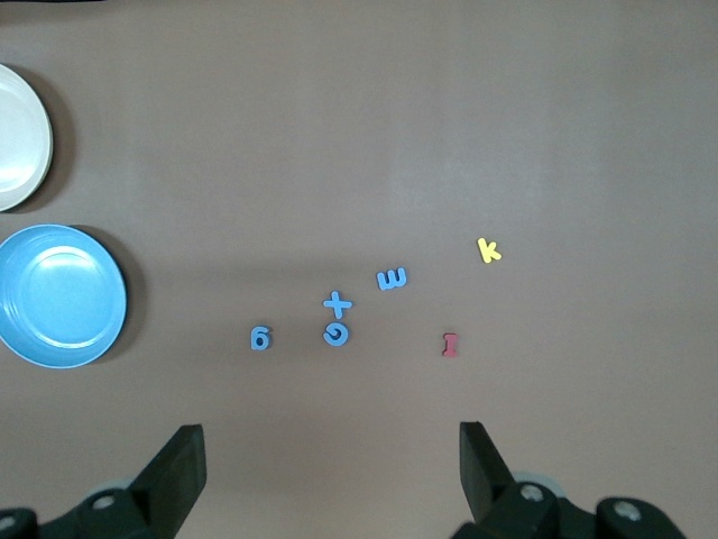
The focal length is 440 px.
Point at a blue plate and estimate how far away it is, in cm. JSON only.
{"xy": [63, 297], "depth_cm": 60.1}
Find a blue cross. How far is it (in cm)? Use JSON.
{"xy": [334, 303], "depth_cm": 58.1}
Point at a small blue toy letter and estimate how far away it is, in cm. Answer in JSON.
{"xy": [389, 280], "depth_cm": 57.6}
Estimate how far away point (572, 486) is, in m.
0.595
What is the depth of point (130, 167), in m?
0.582
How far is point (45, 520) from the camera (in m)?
0.644
